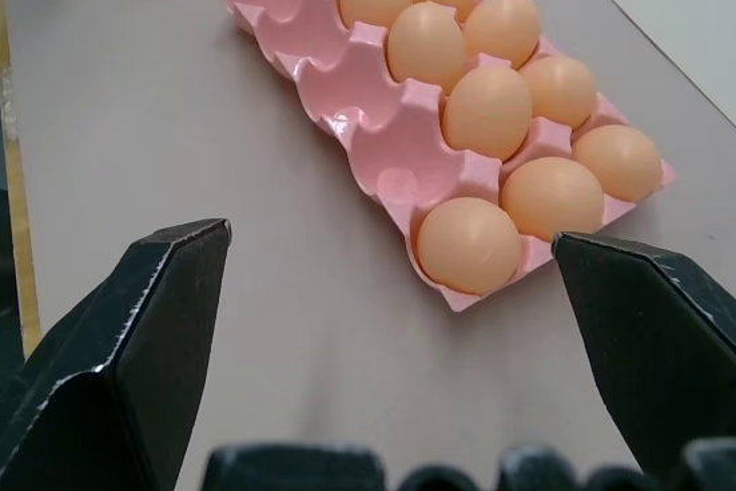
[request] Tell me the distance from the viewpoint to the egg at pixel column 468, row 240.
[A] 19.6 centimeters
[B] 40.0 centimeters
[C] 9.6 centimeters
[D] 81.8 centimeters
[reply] A
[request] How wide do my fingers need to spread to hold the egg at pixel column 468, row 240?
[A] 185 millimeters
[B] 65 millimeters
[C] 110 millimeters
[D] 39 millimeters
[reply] D
